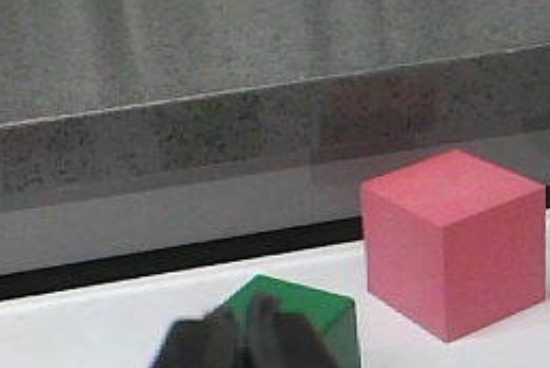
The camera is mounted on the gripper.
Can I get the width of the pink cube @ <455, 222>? I'd put it at 3.2 inches.
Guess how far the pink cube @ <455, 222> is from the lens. The depth is 17.7 inches.
